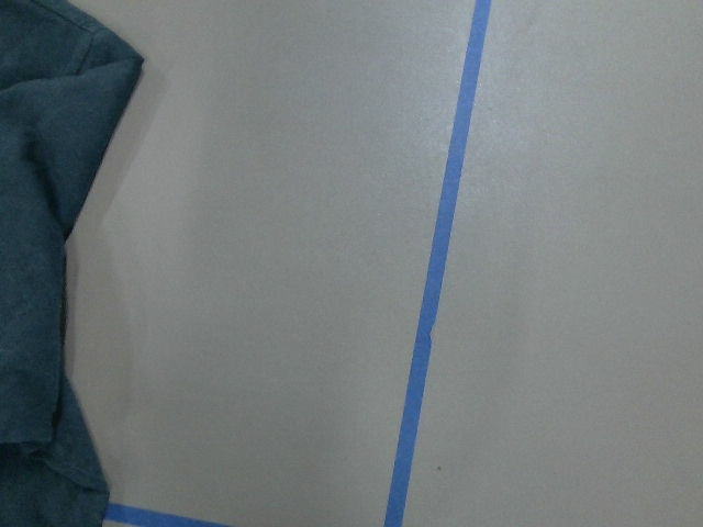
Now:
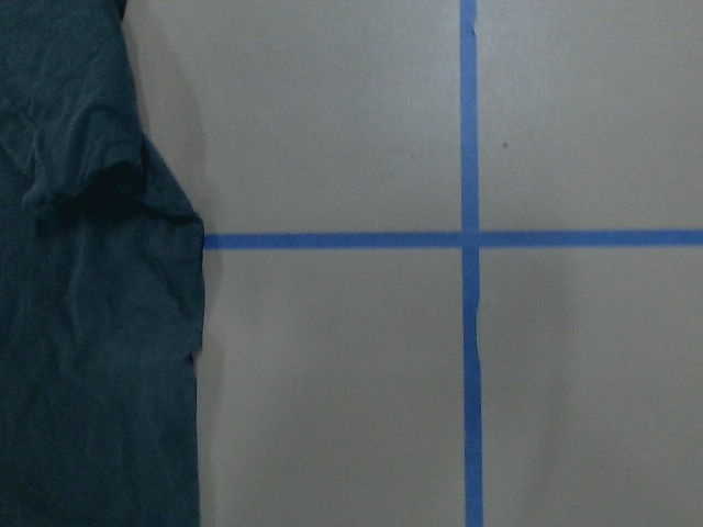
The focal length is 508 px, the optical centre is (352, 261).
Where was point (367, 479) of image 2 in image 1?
out of view
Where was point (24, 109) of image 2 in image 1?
out of view
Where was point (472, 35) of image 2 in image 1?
[419, 383]
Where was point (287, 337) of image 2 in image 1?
out of view
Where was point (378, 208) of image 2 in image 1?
out of view
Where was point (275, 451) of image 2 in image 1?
out of view
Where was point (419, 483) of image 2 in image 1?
out of view
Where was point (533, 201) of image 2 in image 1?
out of view
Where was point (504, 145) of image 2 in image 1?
[427, 511]
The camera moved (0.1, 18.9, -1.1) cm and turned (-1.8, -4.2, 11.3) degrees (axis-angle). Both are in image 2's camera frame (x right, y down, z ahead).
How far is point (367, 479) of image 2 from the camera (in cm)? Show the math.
In image 1: out of view, so can't triangulate
Depth ≈ 28.8 cm
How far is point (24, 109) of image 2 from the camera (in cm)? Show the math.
In image 1: out of view, so can't triangulate
Depth ≈ 32.5 cm
